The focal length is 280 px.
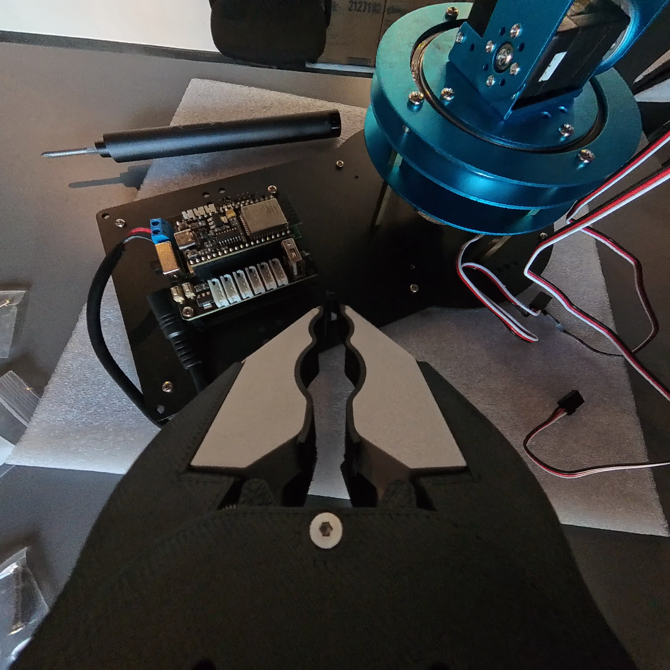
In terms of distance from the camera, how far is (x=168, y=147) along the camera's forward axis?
0.600ft

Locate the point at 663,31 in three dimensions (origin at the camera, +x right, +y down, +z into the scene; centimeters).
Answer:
(102.9, -94.9, 87.9)

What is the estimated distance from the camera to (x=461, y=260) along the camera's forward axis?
17.5cm

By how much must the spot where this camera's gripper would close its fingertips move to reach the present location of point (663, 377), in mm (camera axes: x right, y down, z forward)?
(202, 40, 20)

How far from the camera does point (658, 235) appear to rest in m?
0.213

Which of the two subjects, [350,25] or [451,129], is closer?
[451,129]

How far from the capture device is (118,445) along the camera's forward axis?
13.2cm

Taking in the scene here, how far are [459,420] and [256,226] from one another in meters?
0.117

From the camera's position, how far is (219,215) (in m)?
0.136

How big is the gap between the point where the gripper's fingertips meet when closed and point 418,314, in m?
0.053

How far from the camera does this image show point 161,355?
141 mm

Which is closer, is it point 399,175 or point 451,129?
point 451,129

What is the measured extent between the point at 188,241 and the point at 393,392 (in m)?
0.110

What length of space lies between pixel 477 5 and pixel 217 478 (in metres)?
0.184

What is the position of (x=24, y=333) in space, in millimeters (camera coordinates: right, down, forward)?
(-165, -1, 150)

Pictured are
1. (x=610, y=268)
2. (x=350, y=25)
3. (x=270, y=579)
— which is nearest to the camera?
(x=270, y=579)

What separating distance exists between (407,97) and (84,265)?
7.57 inches

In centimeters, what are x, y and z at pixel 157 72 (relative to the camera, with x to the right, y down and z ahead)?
(-14.3, -21.2, 22.7)

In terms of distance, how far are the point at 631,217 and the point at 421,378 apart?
26.0 centimetres

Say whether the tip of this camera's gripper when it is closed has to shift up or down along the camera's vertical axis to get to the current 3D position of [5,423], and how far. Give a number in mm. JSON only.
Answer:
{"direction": "down", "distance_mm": 56}

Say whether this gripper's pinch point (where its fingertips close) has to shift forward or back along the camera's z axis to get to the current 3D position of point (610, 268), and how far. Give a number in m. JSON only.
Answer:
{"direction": "forward", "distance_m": 0.045}

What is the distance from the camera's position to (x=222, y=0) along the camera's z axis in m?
1.307

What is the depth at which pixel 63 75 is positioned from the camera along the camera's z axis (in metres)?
0.216

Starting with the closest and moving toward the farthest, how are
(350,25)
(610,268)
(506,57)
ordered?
(506,57), (610,268), (350,25)

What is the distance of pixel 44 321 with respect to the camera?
6.02 inches

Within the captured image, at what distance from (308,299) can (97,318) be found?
10.1 centimetres
